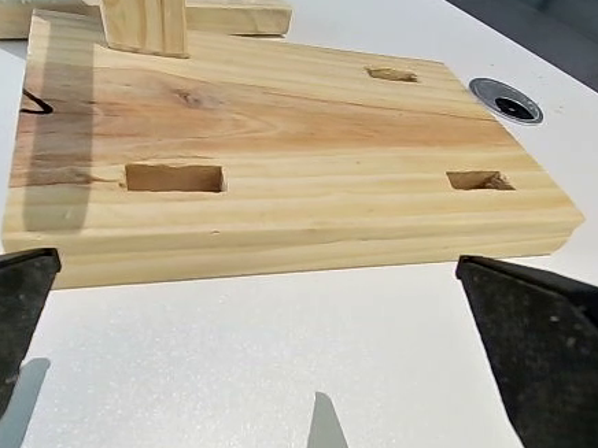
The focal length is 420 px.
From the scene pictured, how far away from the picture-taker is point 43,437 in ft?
0.329

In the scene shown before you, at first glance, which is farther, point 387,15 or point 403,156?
point 387,15

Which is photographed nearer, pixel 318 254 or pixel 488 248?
pixel 318 254

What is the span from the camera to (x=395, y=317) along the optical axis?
0.163m

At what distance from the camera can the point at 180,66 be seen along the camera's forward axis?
18.5 centimetres

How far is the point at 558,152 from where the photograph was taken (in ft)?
0.990

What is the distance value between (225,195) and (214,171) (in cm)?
1.4

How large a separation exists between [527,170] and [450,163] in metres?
0.045

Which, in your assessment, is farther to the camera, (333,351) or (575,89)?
(575,89)

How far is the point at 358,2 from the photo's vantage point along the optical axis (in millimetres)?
385

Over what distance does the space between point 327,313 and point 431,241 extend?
0.181ft

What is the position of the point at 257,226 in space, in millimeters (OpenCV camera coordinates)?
(-14, 1, 136)

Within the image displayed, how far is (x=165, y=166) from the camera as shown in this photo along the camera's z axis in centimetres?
14.3

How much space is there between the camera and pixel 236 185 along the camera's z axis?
0.146 metres

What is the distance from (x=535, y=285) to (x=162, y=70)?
0.164m

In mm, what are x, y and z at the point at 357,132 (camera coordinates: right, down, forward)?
(26, -42, 192)

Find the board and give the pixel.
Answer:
(276, 159)

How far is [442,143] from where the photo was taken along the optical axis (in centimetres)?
20.9
